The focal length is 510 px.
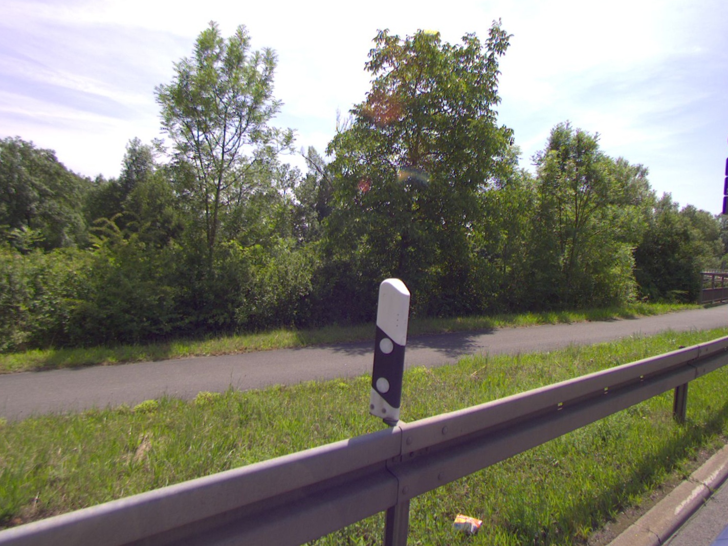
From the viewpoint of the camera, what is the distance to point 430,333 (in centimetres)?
1043

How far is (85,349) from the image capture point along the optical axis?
7723 millimetres

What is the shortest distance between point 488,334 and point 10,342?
867 cm

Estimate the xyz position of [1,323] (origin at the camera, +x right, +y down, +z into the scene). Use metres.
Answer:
(-5.94, 0.79, 8.04)

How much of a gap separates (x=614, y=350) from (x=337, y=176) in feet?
20.3

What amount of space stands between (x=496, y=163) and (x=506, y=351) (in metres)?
6.29

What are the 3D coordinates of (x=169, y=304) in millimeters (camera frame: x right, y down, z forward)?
(-3585, 558, 9189)

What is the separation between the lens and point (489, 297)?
14.1 m

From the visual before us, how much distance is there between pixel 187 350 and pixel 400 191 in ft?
17.6

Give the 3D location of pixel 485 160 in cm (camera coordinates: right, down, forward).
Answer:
(286, -256, 1212)

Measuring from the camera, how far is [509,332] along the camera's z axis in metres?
10.8

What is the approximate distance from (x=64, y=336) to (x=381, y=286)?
21.6 feet

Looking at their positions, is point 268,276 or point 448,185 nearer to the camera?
point 268,276

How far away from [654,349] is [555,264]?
8.93 meters

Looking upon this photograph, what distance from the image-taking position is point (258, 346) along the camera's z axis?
8.65 meters

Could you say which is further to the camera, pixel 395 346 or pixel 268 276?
pixel 268 276

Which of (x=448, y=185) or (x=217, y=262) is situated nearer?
(x=217, y=262)

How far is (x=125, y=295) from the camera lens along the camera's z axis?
30.1ft

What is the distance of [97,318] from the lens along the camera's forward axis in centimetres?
863

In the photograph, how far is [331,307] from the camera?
11.7m

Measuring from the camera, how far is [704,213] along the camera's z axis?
260 ft

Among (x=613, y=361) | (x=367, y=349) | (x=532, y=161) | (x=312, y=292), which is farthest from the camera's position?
(x=532, y=161)

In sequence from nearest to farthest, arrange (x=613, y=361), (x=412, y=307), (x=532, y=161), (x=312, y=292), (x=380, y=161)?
1. (x=613, y=361)
2. (x=312, y=292)
3. (x=380, y=161)
4. (x=412, y=307)
5. (x=532, y=161)
